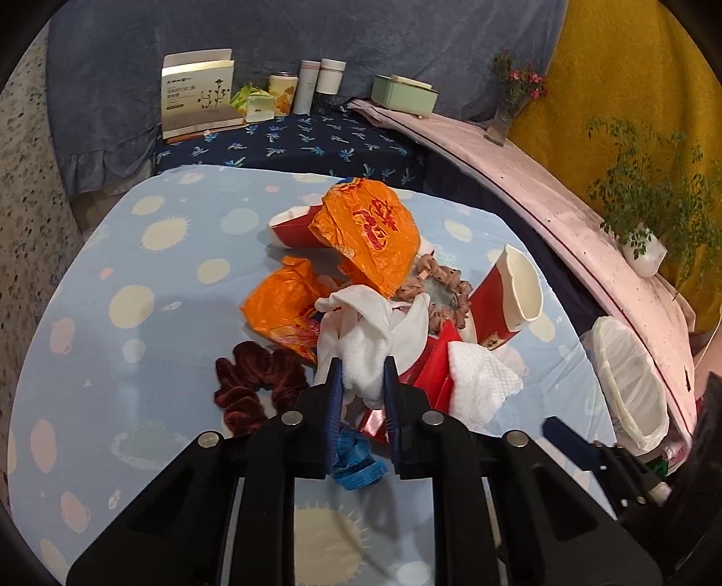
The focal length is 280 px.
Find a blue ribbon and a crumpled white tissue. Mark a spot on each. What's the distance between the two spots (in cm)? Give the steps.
Blue ribbon: pixel (357, 460), depth: about 14.9 cm
Crumpled white tissue: pixel (366, 334), depth: about 12.7 cm
Difference across the image: about 8.5 cm
Depth difference = 14.9 - 12.7 = 2.2 cm
Straight-line distance = sqrt(difference across the image^2 + depth difference^2) = sqrt(8.5^2 + 2.2^2) = 8.8 cm
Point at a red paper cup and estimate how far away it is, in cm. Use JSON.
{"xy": [506, 295], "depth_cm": 19.5}
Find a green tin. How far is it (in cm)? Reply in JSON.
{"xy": [404, 93], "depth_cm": 69.9}
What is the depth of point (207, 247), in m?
0.258
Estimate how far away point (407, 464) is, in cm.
6.4
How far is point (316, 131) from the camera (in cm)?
65.2
